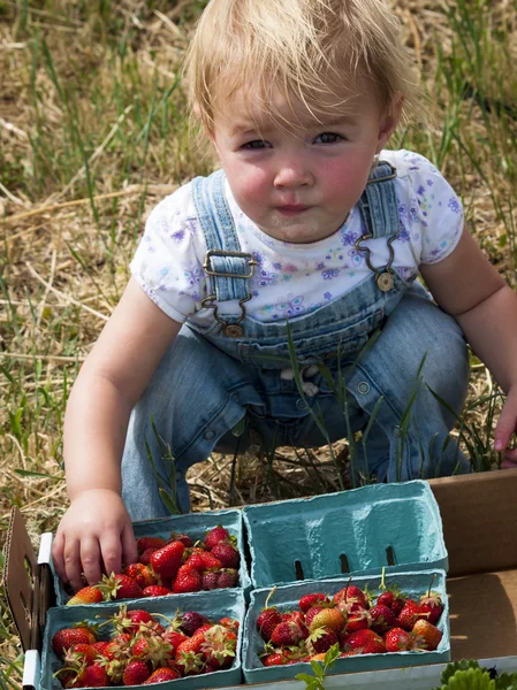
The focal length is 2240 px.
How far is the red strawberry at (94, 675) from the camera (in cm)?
150.2
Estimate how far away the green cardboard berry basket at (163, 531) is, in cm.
164.2
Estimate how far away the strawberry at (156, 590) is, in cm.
157.5
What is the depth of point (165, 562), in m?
1.594
